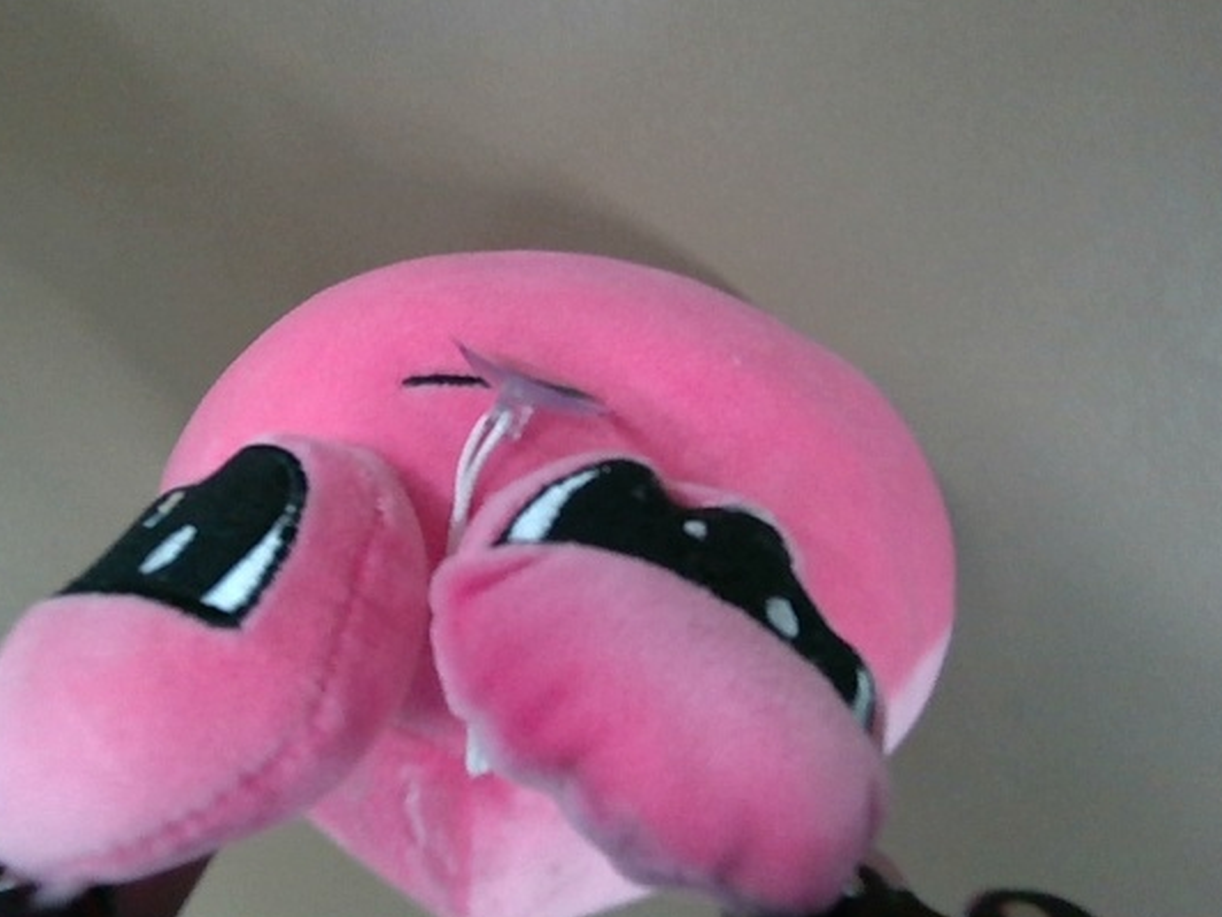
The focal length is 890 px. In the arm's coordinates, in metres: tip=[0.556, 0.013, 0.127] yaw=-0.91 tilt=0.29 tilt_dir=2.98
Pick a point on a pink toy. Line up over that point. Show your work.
Pink toy: pixel (534, 573)
Spot straight below the gripper: (477, 740)
Offset right in the image ≈ 0.017 m
Offset up in the image ≈ 0.049 m
Image right, in the arm's axes = (cos(yaw), sin(yaw)) = (cos(-0.91), sin(-0.91)) = (0.614, -0.790)
Image up, in the arm's axes = (-sin(yaw), cos(yaw)) = (0.790, 0.614)
Move = offset right × image right + offset up × image up = 0.017 × (0.614, -0.790) + 0.049 × (0.790, 0.614) = (0.049, 0.017) m
New position = tip + move = (0.556, 0.013) + (0.049, 0.017) = (0.605, 0.030) m
Distance to move = √(0.049² + 0.017²) = 0.052 m
Already lined up (within 0.02 m)? 0.052 ≥ 0.02, so no
